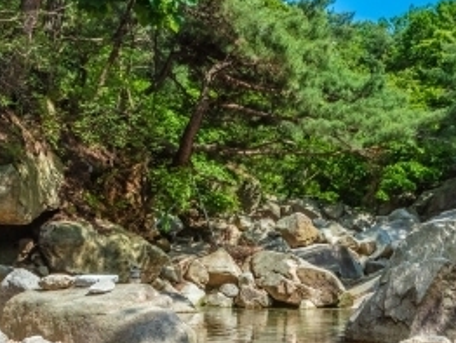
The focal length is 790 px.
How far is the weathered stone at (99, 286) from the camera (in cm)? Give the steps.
Edge pixels: (88, 287), (115, 286)
True span ≈ 25.3 cm
Apparent span = √((115 - 88)² + (287 - 286)²) = 27 px
Distance = focal length × true span / apparent span = 790 × 25.3 / 27 = 740.3 cm
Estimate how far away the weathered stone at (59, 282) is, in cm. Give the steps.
Edge pixels: (39, 283), (75, 280)
True span ≈ 35.7 cm
Apparent span = √((75 - 39)² + (283 - 280)²) = 36 px
Distance = focal length × true span / apparent span = 790 × 35.7 / 36 = 783.4 cm
